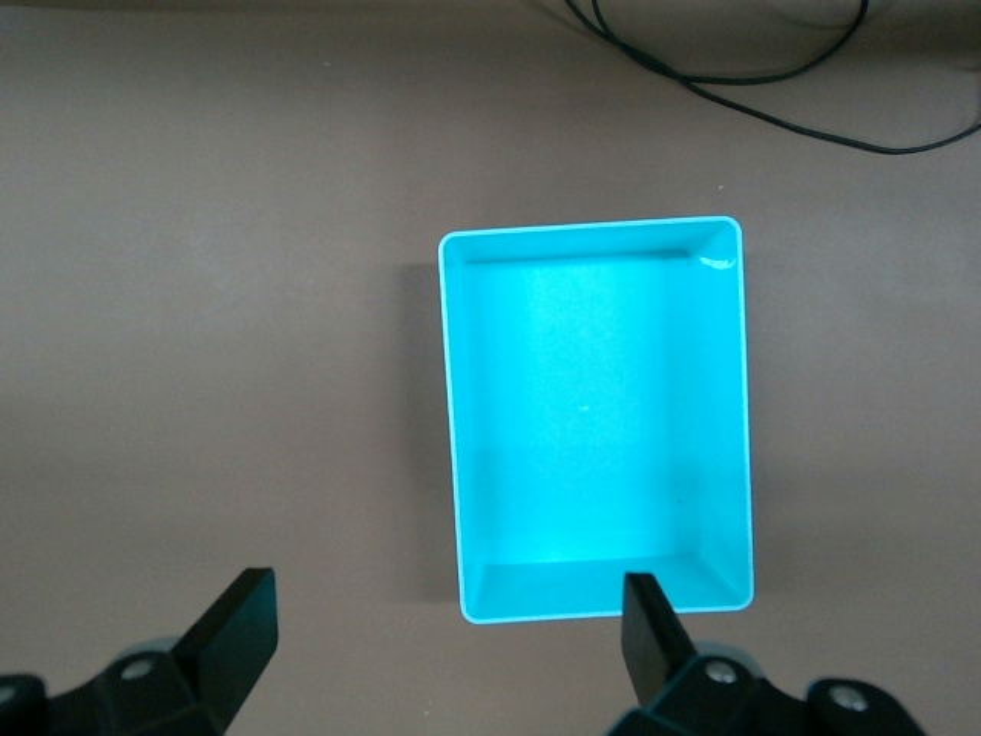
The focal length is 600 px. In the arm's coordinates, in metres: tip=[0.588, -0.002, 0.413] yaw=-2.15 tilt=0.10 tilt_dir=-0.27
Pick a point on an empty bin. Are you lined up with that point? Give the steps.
Empty bin: at (597, 416)
Where the gripper would land: (492, 423)
Error right in the image ≈ 0.101 m
Error up in the image ≈ 0.005 m
Image right, in the arm's axes = (cos(yaw), sin(yaw)) = (cos(-2.15), sin(-2.15)) = (-0.547, -0.837)
Image up, in the arm's axes = (-sin(yaw), cos(yaw)) = (0.837, -0.547)
Move = error right × image right + error up × image up = 0.101 × (-0.547, -0.837) + 0.005 × (0.837, -0.547) = (-0.051, -0.087) m
Target = tip + move = (0.588, -0.002) + (-0.051, -0.087) = (0.537, -0.089) m
Distance to move = √((-0.051)² + (-0.087)²) = 0.101 m
Lined up (within 0.02 m)? 0.101 ≥ 0.02, so no
